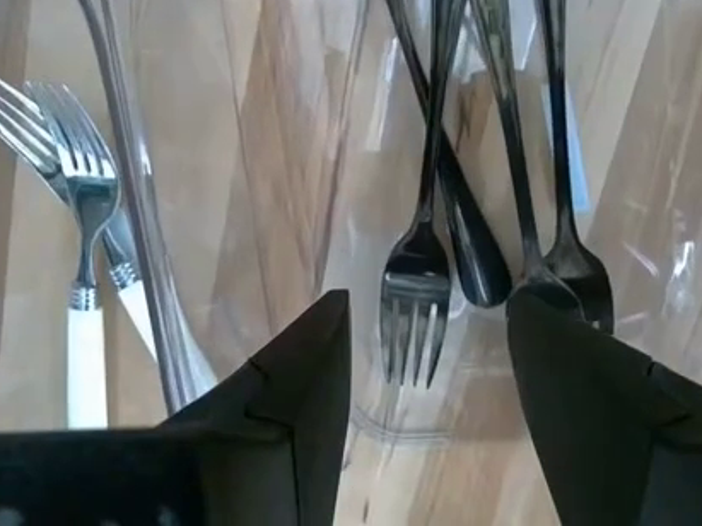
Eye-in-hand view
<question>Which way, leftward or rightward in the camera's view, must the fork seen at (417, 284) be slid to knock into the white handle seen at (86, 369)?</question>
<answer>leftward</answer>
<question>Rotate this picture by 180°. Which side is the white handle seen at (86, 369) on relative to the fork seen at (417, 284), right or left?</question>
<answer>right</answer>
